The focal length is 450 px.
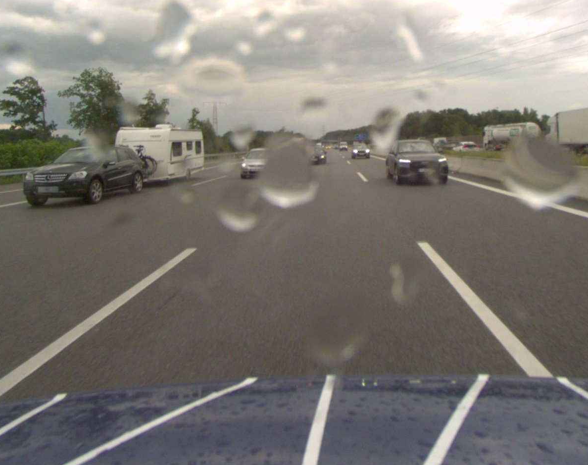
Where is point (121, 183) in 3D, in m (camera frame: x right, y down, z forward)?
(-5.69, -1.72, 15.53)

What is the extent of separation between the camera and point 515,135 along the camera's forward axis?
56.7 meters

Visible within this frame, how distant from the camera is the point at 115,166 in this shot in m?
14.8

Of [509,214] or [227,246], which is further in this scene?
[509,214]

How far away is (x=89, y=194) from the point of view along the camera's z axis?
44.6 feet

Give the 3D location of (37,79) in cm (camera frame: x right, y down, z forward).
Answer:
(-3076, -1857, 5484)

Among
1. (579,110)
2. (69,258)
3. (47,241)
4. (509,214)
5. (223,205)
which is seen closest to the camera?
(69,258)

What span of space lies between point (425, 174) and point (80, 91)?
201ft

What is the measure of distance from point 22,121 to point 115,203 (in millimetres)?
48122

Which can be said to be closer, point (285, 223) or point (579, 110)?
point (285, 223)

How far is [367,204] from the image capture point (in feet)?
39.8

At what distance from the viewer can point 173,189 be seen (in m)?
18.5

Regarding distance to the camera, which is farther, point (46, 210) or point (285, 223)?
point (46, 210)

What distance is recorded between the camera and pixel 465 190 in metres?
14.5

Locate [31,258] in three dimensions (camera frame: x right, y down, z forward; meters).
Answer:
(-4.09, 0.34, 7.71)

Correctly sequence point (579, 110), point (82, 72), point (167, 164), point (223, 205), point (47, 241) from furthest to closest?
point (82, 72) > point (579, 110) > point (167, 164) > point (223, 205) > point (47, 241)

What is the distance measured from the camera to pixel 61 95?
63.0m

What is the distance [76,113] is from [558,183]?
2512 inches

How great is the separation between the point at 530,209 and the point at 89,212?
11.5m

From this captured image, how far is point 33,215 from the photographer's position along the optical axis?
509 inches

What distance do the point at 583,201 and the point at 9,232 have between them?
13.1m

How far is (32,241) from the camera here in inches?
363

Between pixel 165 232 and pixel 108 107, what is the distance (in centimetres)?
5425
